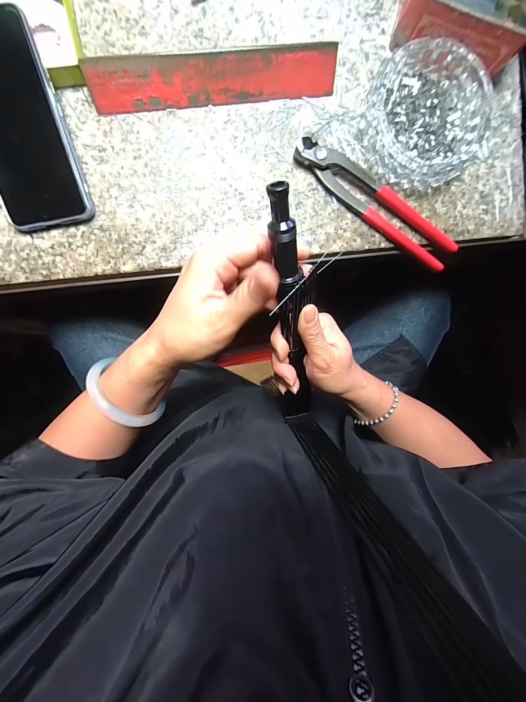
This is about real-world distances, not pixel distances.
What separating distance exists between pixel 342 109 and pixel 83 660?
451 mm

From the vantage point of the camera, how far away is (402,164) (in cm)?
27.2

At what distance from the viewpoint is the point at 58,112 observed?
233 millimetres

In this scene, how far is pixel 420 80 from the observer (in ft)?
0.88

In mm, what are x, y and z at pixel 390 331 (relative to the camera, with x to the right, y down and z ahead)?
(212, -33, 444)

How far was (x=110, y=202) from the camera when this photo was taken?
264mm

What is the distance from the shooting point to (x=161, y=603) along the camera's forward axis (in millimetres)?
147

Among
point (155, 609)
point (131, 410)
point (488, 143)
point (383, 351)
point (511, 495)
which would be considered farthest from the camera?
point (383, 351)

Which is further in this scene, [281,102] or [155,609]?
[281,102]

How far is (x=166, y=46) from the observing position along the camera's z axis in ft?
0.85

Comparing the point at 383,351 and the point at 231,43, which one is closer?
the point at 231,43

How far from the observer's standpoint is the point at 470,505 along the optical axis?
214 mm

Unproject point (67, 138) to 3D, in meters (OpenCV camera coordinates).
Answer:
(-0.176, -0.190, 0.239)

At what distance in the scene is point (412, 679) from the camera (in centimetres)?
11.6

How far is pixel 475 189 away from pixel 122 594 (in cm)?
46.8

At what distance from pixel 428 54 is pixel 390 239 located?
0.17 meters

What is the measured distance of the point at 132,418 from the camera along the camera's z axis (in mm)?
222

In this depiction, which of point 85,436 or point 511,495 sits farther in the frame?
point 511,495

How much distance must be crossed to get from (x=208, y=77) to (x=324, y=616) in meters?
0.42

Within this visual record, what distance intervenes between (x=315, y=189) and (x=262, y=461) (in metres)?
0.28

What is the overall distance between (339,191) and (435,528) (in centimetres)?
30.4

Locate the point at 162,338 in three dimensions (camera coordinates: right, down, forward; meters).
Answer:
(-0.070, -0.008, 0.186)

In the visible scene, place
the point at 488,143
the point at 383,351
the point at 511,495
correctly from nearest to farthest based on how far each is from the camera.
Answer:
the point at 511,495, the point at 488,143, the point at 383,351
